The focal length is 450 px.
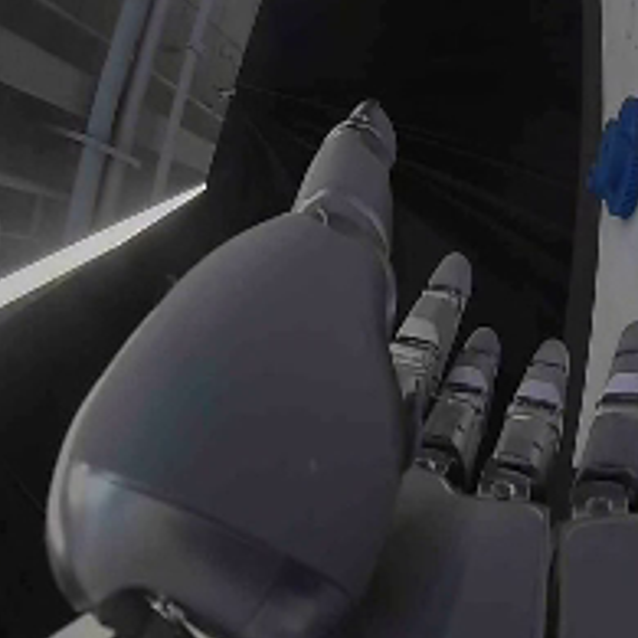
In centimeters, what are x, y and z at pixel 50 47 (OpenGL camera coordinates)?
(-140.7, 106.2, -185.0)

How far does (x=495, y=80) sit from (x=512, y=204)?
11.96 inches

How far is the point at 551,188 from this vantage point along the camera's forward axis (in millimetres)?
995

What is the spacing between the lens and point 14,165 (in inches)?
75.37

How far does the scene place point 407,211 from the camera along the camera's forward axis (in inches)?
45.61

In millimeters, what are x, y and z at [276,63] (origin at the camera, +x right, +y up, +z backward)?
(-163, 769, -1552)

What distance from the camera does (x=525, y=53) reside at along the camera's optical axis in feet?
3.459

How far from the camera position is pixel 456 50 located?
45.93 inches

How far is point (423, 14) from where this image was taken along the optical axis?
4.058 feet

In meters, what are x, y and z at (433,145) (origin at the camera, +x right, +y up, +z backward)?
(0.321, 0.378, -1.165)

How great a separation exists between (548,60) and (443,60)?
31.2 centimetres

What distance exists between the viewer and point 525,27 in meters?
1.055

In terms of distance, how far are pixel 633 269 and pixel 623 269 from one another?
0.016m

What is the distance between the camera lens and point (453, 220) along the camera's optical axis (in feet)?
3.601

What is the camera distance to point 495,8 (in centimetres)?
110.3
